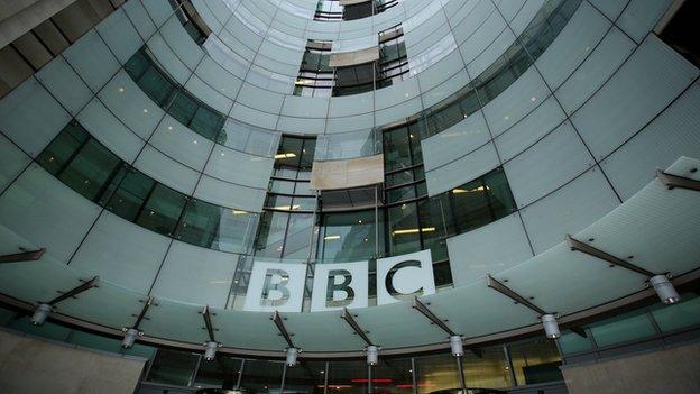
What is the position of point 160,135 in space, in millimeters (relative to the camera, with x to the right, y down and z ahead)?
(-7452, -2433, 13578)

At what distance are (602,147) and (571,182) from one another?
114cm

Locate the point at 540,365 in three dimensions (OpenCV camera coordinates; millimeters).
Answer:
(4814, 4260, 8719)

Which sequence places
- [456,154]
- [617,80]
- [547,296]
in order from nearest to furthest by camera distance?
[547,296] < [617,80] < [456,154]

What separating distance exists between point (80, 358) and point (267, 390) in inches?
204

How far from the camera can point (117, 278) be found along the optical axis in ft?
35.2

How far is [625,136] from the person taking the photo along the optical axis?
27.9 feet

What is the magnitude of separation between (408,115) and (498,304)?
1109 cm

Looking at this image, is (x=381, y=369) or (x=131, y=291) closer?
(x=131, y=291)

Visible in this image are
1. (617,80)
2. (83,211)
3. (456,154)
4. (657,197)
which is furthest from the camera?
(456,154)

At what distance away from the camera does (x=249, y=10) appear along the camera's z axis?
2094 centimetres

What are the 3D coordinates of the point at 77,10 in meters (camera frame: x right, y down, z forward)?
(-6.46, -4.42, 8.18)

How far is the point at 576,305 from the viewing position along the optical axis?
7.62 metres

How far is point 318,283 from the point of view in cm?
1189

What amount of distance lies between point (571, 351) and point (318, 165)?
11.5 meters

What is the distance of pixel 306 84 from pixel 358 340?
15.4m

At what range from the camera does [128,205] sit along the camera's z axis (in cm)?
1187

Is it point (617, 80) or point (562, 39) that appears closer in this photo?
point (617, 80)

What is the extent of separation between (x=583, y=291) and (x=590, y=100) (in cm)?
557

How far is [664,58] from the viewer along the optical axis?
7.87 m

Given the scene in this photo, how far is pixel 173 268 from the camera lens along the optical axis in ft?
39.0

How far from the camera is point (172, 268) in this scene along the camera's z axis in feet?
38.9

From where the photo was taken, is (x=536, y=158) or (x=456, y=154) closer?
(x=536, y=158)
